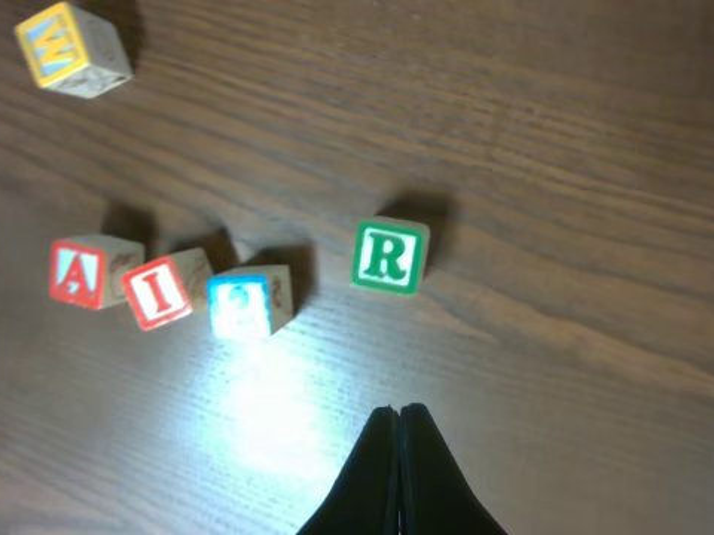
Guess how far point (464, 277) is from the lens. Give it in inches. About 9 inches.
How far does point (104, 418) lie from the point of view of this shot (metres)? About 0.30 metres.
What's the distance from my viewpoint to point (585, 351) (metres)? About 0.23 metres.
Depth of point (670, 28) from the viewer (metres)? About 0.20 metres.
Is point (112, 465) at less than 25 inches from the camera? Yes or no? Yes.
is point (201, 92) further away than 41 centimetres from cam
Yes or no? No.
